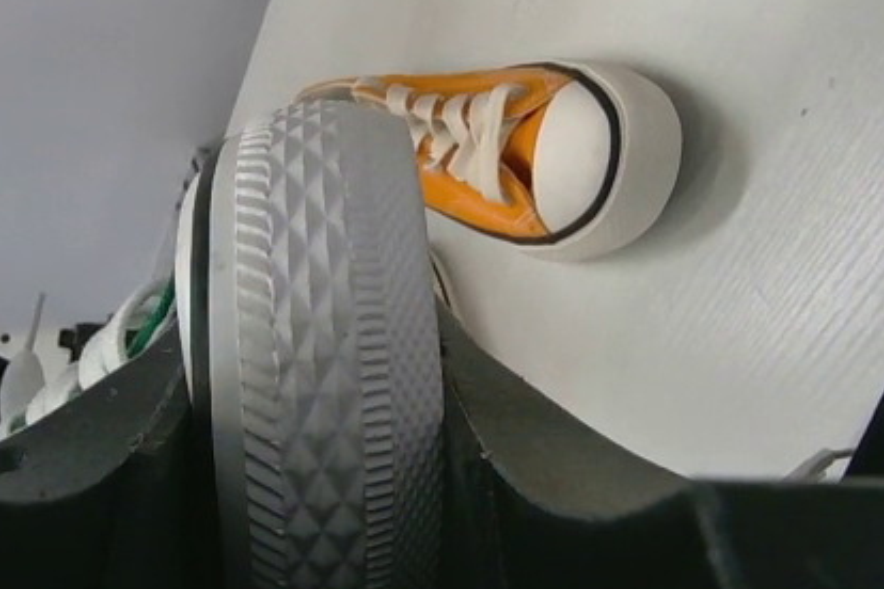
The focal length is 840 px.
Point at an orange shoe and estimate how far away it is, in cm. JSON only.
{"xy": [549, 156], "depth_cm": 34.0}
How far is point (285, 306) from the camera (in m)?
0.088
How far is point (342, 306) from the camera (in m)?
0.088
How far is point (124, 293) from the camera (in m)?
0.960
